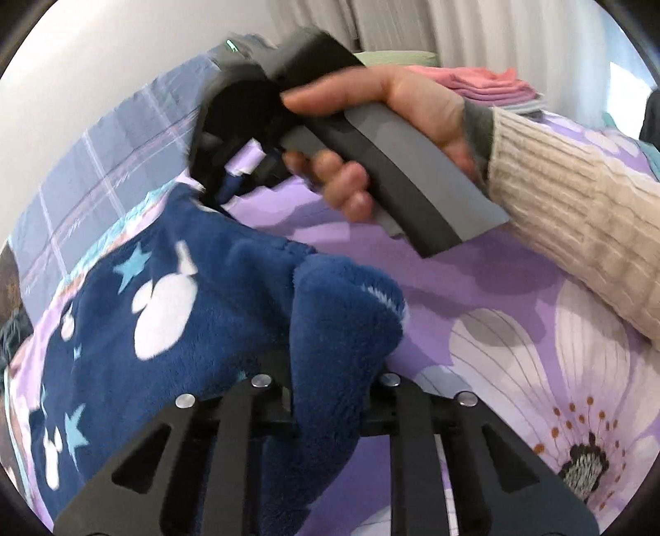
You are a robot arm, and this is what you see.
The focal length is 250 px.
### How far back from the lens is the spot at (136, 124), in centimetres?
63.2 centimetres

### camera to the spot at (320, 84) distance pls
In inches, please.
3.8 inches

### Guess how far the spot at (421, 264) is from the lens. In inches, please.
5.8 inches

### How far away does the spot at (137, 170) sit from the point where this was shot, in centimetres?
64.5 centimetres

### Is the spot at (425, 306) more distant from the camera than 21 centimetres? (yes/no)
No

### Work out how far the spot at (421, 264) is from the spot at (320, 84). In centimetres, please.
11.5 centimetres

